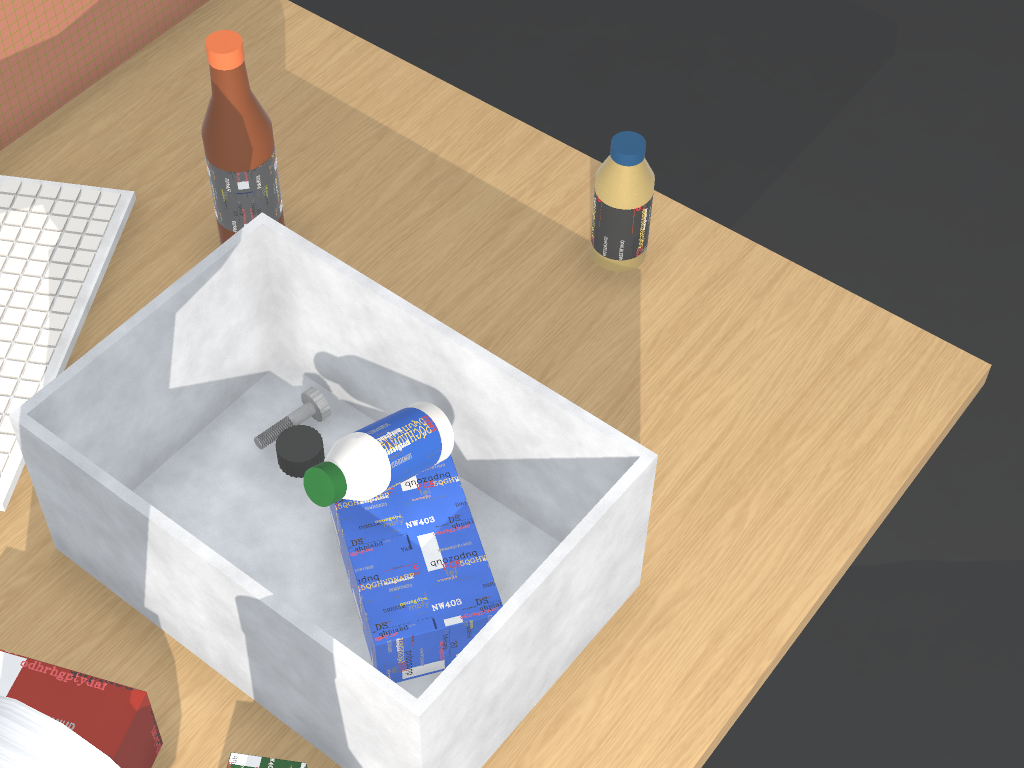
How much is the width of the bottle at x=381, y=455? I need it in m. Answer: 0.05
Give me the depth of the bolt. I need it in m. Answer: 1.37
